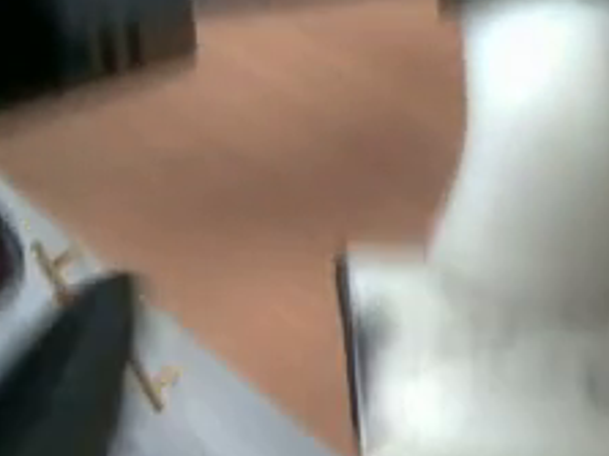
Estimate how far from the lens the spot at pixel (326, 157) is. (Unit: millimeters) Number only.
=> 666
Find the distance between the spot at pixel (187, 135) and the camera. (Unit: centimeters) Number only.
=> 71.1
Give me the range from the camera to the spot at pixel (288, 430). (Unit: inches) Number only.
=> 20.8
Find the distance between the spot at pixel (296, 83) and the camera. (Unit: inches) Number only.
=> 28.8
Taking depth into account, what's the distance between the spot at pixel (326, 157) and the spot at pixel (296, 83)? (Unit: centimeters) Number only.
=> 9.4
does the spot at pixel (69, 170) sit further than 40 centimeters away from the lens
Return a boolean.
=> True
